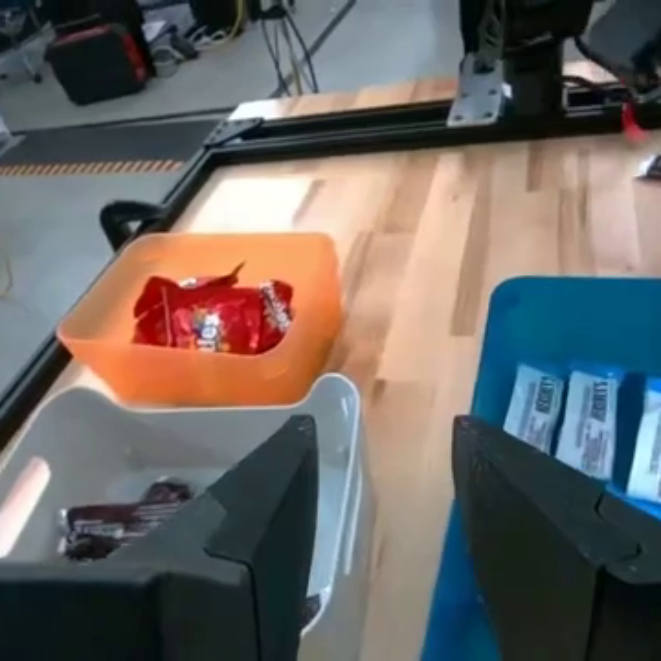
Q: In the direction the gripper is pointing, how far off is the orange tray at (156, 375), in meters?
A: 0.271 m.
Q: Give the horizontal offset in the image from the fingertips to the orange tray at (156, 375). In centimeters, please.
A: 12.9 cm left.
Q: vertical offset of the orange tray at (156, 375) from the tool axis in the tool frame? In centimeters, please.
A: 10.6 cm down.
